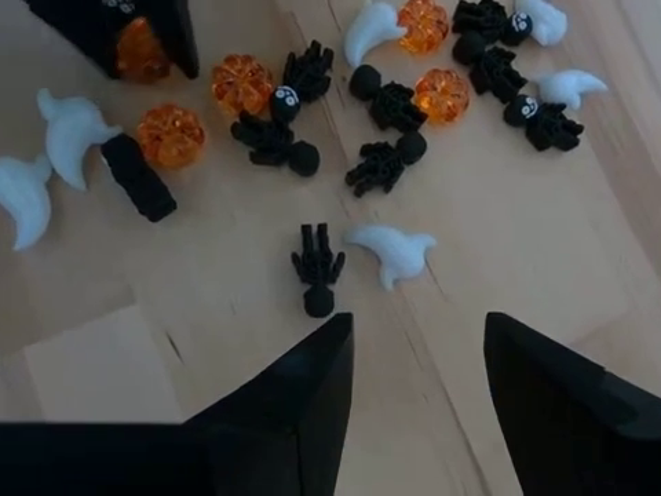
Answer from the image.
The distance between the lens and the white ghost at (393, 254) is 172 millimeters.
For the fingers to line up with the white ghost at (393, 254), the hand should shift 4 millimeters left.
